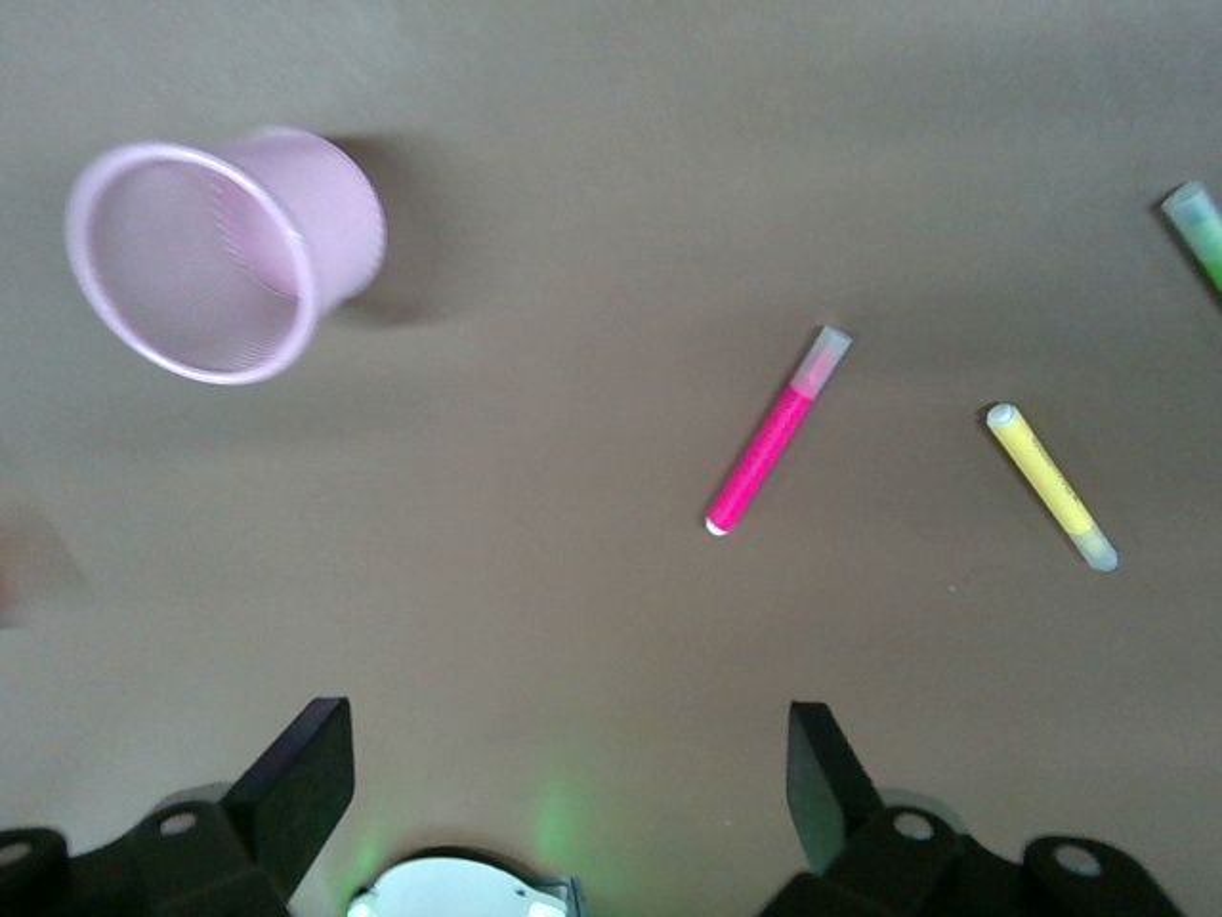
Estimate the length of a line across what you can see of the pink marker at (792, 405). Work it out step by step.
Real span: about 13.1 cm
Endpoints: (712, 532), (839, 331)
Apparent span = sqrt((839 - 712)^2 + (532 - 331)^2) = 238 px
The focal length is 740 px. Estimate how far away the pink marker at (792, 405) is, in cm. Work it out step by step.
Depth = focal length * real span / apparent span = 740 * 13.1 / 238 = 40.7 cm
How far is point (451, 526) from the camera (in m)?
0.445
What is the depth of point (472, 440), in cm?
41.6
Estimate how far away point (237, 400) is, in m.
0.409
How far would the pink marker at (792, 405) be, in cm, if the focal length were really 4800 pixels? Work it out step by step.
Depth = focal length * real span / apparent span = 4800 * 13.1 / 238 = 264.2 cm
